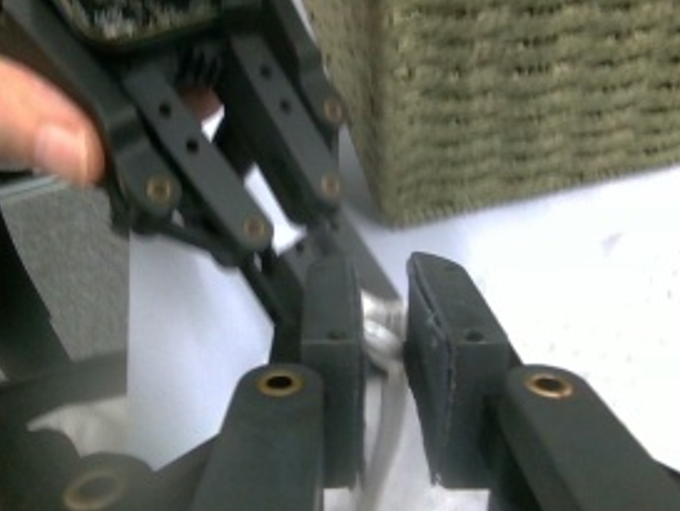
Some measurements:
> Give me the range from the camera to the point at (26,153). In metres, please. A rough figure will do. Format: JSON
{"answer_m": 0.13}
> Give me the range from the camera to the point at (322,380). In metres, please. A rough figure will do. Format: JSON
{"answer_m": 0.08}
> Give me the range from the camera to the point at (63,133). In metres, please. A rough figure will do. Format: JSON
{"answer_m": 0.12}
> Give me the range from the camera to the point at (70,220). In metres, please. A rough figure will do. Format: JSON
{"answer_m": 1.24}
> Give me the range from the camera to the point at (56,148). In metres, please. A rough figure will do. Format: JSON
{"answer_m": 0.13}
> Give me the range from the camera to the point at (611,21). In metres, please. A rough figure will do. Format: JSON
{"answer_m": 0.18}
